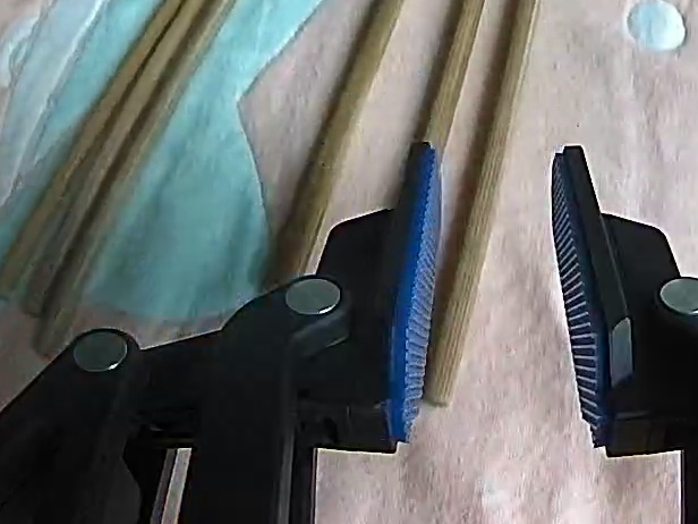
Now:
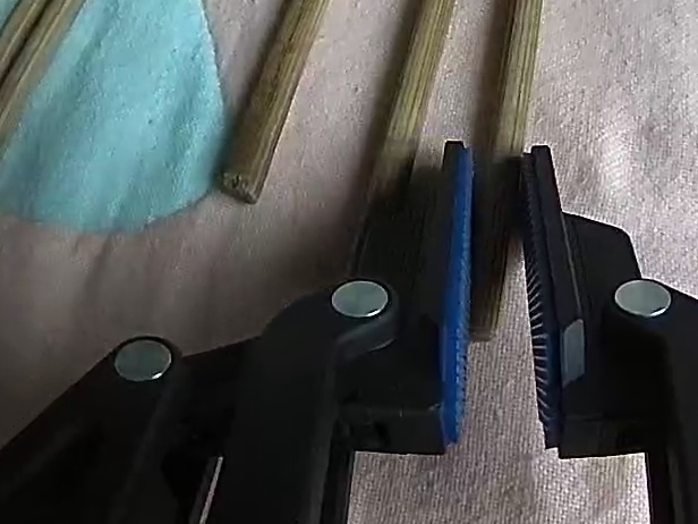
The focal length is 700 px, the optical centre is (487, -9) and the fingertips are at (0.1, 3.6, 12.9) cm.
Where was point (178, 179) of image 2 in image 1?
[234, 286]
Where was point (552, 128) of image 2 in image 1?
[513, 253]
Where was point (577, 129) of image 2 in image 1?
[532, 256]
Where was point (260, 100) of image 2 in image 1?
[294, 227]
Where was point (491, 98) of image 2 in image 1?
[460, 231]
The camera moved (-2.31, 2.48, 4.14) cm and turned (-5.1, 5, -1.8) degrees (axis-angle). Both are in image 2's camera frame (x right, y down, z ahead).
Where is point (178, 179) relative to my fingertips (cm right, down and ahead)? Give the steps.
In image 1: (234, 286)
Lens distortion: too large to triangulate
Depth: about 12.8 cm
Right of the camera: about -6.2 cm
Down from the camera: about 3.8 cm
Offset = (right, down, depth) - fingertips = (-6.2, 3.8, 12.8) - (0.1, 3.6, 12.9) = (-6.3, 0.2, -0.1) cm
Between the fingers? no
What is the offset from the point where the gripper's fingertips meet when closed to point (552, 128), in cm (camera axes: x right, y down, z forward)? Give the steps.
In image 1: (513, 253)
Lens distortion: small
With the camera's turn undone = (513, 253) rotated by (5.1, -5, 1.8) degrees = (445, 184)
Shift in x = 445 - 552 = -107 px
Pixels from centre = 445 - 487 = -42 px
Depth = (focal length * move right - pixels from centre * move ahead) / shift = (700 * (-2.31) - (-42) * 4.14) / (-107) = (-1617 - (-173.88)) / (-107) = -1443.12 / (-107) = 13.5 cm
Right of the camera = (x - centre x) * depth / focal length = (552 - 487) * 13.5 / 700 = 1.3 cm
Down from the camera = (y - centre y) * depth / focal length = (128 - (-9)) * 13.5 / 700 = 2.6 cm
Offset = (right, down, depth) - fingertips = (1.3, 2.6, 13.5) - (0.1, 3.6, 12.9) = (1.2, -1.0, 0.6) cm
Between the fingers? maybe
